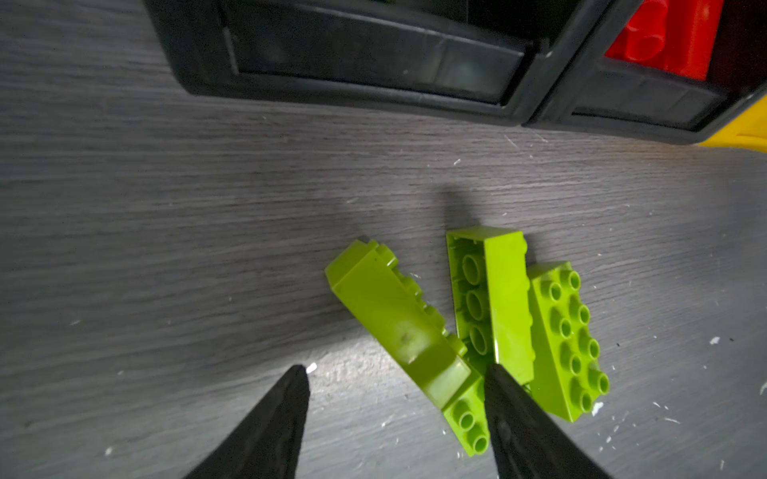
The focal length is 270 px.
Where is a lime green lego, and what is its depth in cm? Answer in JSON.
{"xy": [374, 290], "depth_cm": 9.3}
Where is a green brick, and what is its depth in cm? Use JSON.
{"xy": [485, 252], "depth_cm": 10.7}
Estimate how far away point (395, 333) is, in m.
0.097
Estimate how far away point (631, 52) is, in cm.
12.4
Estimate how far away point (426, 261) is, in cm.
13.3
